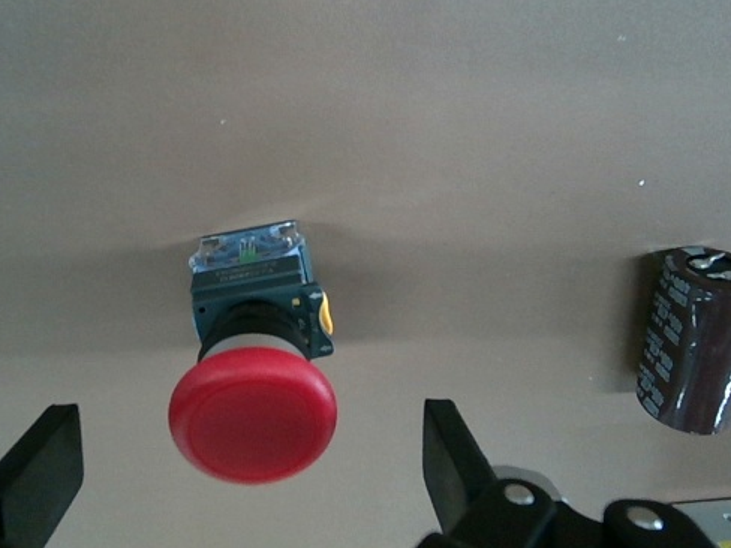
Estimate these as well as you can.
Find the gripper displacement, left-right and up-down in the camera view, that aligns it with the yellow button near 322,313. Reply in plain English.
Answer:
1.9 centimetres right and 2.8 centimetres up to line up with the yellow button near 322,313.
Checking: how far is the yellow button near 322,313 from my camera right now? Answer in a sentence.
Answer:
It's 16.7 centimetres away.
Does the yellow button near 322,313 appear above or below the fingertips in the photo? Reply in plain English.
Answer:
The yellow button near 322,313 appears above the fingertips in the photo.
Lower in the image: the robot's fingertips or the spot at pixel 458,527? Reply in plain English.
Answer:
In the image, the spot at pixel 458,527 appears lower than the robot's fingertips.
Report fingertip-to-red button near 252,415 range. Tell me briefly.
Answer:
Close to 3.5 centimetres.
